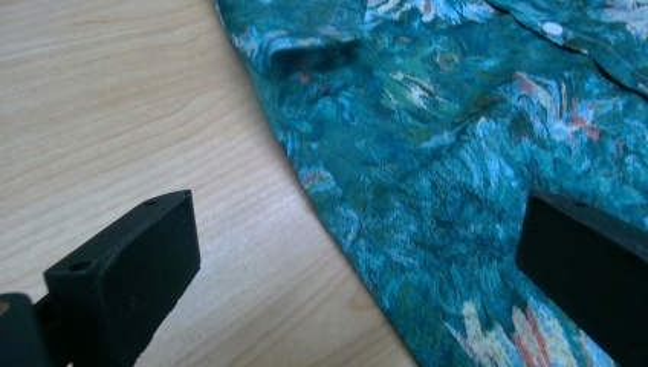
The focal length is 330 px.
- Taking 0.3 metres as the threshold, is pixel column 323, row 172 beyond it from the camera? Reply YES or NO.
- NO
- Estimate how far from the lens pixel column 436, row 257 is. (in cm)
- The depth is 13.9 centimetres.
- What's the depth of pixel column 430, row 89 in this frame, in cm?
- I'd estimate 19.1 centimetres.
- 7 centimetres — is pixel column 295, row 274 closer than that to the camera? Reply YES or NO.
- NO
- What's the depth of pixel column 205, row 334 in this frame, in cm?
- About 11.7 centimetres from the camera.
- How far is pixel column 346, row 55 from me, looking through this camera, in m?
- Roughly 0.198 metres from the viewpoint.
